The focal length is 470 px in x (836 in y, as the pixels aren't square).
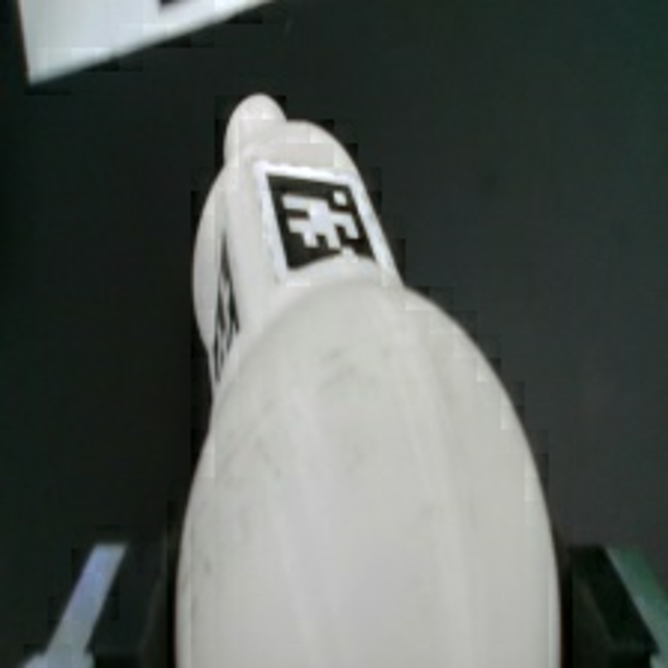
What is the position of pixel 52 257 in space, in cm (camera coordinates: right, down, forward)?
(-9.2, -1.3, 15.2)

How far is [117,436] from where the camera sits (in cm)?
13.2

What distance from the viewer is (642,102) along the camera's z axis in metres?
0.223

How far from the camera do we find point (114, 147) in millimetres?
173

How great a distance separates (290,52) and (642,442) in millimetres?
158

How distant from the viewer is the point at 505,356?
0.158 meters

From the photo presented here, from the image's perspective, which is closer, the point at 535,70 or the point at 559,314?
the point at 559,314

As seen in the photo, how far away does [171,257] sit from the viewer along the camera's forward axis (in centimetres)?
15.7

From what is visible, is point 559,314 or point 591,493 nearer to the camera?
point 591,493

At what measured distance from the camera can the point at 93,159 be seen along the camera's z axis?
0.170 metres

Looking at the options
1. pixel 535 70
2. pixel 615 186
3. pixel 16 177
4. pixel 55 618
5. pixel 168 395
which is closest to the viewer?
pixel 55 618

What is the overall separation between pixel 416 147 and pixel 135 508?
12.8cm

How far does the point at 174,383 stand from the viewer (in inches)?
5.53

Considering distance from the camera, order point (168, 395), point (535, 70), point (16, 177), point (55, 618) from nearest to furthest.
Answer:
point (55, 618) → point (168, 395) → point (16, 177) → point (535, 70)

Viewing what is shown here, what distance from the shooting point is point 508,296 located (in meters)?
0.168

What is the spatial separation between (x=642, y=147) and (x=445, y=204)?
9.9 cm

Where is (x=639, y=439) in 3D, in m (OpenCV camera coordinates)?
(0.097, 0.020, 0.152)

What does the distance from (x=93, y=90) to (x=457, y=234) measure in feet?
0.469

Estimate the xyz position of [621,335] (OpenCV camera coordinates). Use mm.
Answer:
(100, 1, 167)

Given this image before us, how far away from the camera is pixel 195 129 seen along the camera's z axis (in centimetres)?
18.1

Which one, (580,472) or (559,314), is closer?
(580,472)

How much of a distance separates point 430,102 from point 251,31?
81 mm

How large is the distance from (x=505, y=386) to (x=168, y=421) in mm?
105
